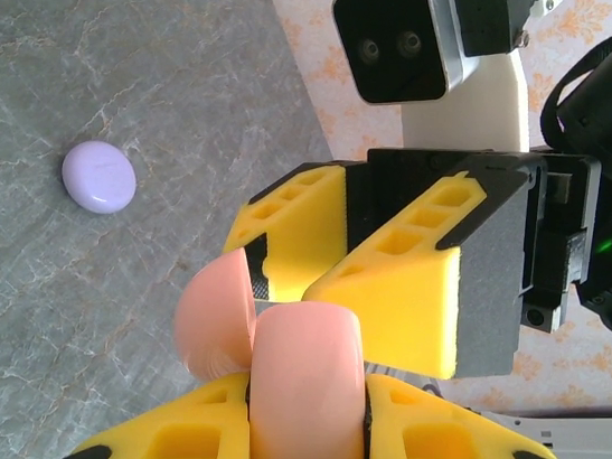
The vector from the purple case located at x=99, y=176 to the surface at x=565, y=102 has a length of 26.8 cm.
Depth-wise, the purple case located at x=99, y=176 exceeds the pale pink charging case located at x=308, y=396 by 21.7 cm.
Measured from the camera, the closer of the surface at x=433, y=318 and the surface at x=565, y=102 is the surface at x=433, y=318.
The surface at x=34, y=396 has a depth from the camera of 24.2 cm.
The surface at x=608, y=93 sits 18.0 cm from the camera.
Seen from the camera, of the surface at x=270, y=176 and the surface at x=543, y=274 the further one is the surface at x=270, y=176.
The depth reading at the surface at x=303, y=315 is 7.6 cm.
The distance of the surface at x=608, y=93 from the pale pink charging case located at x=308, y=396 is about 18.5 cm.
